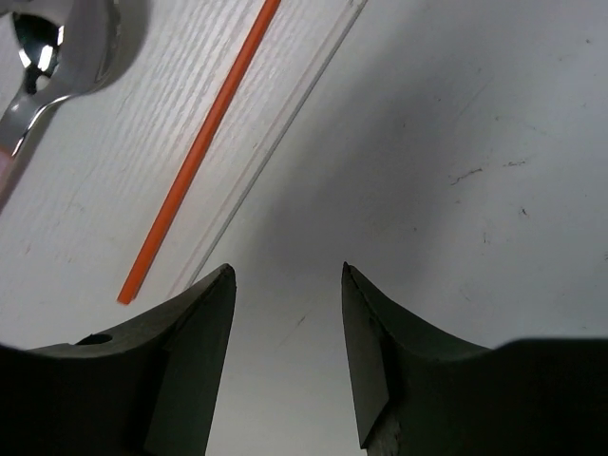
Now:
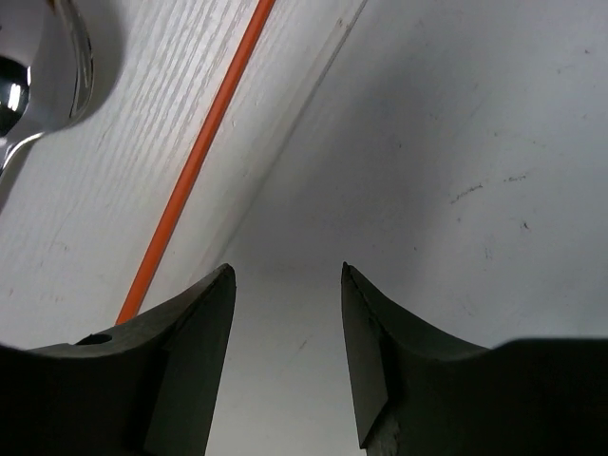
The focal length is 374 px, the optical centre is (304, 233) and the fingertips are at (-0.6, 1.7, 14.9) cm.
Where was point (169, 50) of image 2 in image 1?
[190, 23]
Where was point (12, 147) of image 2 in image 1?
[40, 108]
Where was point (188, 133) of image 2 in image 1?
[203, 103]
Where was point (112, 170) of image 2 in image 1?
[130, 135]
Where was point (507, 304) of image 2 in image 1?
[504, 291]
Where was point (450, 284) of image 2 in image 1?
[448, 268]
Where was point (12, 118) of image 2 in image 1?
[41, 78]
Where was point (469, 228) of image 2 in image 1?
[468, 211]
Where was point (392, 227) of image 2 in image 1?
[393, 207]
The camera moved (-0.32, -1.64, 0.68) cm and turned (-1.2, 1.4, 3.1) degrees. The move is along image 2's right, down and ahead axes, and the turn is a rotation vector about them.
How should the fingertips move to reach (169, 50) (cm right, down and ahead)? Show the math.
Same point in image 1: (190, 23)
Lens distortion: small
Without the rotation = (190, 23) rotated by (1.2, -1.4, -3.1) degrees = (167, 18)
Shift in y = 18 − 50 = -32 px
Pixels from centre = 18 − 233 = -215 px
Depth = (focal length × move down − pixels from centre × move ahead) / shift = (374 × (-1.64) − (-215) × 0.68) / (-32) = (-613.36 − (-146.2)) / (-32) = -467.16 / (-32) = 14.6 cm
Right of the camera = (x − centre x) × depth / focal length = (169 − 304) × 14.6 / 374 = -5.3 cm
Down from the camera = (y − centre y) × depth / focal length = (50 − 233) × 14.6 / 374 = -7.1 cm
From the fingertips = (right, down, depth) − fingertips = (-5.3, -7.1, 14.6) − (-0.6, 1.7, 14.9) = (-4.7, -8.8, -0.3) cm
Would the fingertips close on that exact spot? no
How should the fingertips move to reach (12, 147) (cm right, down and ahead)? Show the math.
Same point in image 1: (40, 108)
Lens distortion: small
Without the rotation = (40, 108) rotated by (1.2, -1.4, -3.1) degrees = (17, 112)
Shift in y = 112 − 147 = -35 px
Pixels from centre = 112 − 233 = -121 px
Depth = (focal length × move down − pixels from centre × move ahead) / shift = (374 × (-1.64) − (-121) × 0.68) / (-35) = (-613.36 − (-82.28)) / (-35) = -531.08 / (-35) = 15.2 cm
Right of the camera ≈ -12.1 cm
Down from the camera ≈ -3.6 cm
From the fingertips = (right, down, depth) − fingertips = (-12.1, -3.6, 15.2) − (-0.6, 1.7, 14.9) = (-11.5, -5.3, 0.3) cm
Would the fingertips close on that exact spot? no
